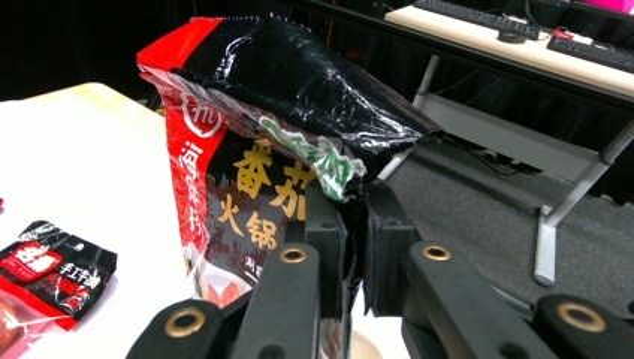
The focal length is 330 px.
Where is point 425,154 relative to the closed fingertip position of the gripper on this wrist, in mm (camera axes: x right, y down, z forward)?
(611, -148, 1739)

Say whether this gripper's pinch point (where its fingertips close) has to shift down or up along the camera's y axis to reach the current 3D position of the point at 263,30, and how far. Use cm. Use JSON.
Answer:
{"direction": "up", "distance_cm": 6.0}

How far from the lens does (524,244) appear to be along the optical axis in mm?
1415

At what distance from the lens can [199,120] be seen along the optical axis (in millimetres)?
155

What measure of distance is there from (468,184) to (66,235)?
1.73 metres

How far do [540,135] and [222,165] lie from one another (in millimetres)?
1609

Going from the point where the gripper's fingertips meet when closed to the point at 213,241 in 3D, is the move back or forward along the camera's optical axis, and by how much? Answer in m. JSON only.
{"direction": "forward", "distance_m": 0.065}

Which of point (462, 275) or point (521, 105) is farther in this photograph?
point (521, 105)

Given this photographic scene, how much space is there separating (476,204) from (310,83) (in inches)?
66.34

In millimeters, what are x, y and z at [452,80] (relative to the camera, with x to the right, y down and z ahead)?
(698, -512, 1665)

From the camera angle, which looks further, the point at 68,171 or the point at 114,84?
the point at 114,84

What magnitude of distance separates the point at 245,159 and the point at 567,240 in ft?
5.93

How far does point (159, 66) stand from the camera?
0.12m

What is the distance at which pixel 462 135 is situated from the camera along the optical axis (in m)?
1.55

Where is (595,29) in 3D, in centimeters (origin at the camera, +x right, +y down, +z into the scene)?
(105.4, -56.8, 122.1)

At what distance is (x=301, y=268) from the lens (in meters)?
0.06

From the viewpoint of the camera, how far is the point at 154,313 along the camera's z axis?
286 mm

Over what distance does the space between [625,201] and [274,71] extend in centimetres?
232.6

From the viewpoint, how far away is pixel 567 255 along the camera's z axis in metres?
1.40

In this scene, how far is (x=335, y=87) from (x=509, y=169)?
2.08m

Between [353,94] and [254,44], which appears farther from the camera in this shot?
[254,44]

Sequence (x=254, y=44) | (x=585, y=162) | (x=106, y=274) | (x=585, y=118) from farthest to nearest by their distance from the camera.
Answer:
(x=585, y=118)
(x=585, y=162)
(x=106, y=274)
(x=254, y=44)

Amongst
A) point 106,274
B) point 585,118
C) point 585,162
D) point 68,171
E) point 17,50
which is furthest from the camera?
point 585,118

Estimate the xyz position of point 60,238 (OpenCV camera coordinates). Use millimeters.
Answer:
(-251, 58, 316)

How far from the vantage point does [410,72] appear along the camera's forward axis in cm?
181.0

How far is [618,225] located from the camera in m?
1.63

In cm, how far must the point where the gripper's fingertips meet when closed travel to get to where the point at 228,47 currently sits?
6.7
